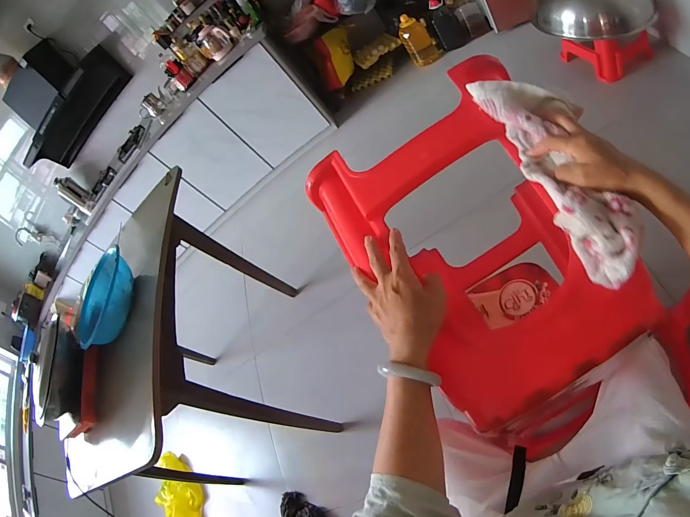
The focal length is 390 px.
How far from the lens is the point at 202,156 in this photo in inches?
114.91

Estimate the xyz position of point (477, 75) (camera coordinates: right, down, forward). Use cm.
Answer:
(17.3, -26.2, 47.8)

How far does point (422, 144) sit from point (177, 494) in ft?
6.941

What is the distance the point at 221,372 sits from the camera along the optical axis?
1.839 metres

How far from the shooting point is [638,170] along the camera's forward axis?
29.0cm

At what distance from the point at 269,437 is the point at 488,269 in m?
1.288

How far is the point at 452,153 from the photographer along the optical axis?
46.0cm

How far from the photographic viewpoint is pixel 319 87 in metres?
2.116

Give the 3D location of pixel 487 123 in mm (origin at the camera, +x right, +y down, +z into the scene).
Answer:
(172, -173, 439)

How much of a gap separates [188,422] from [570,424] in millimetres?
2004

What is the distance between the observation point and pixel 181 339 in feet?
7.097

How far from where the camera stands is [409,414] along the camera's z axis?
363 mm

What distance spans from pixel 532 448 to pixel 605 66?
155.8 centimetres

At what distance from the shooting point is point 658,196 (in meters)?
0.274

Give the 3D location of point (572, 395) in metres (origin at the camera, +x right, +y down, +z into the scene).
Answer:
(0.315, 0.203, 0.454)

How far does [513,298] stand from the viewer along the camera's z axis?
0.668 metres
